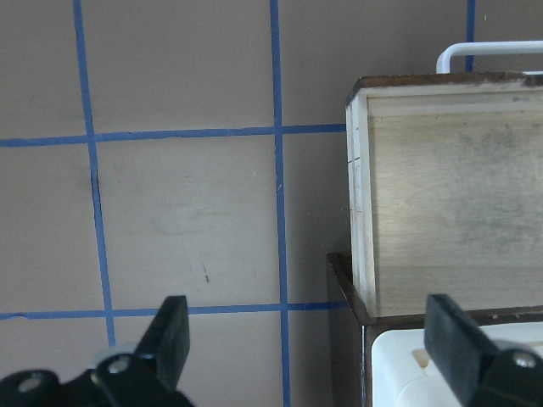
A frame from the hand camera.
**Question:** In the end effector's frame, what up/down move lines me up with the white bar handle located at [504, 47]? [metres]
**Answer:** up 0.135

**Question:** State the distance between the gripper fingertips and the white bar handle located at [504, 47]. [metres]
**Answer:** 0.330

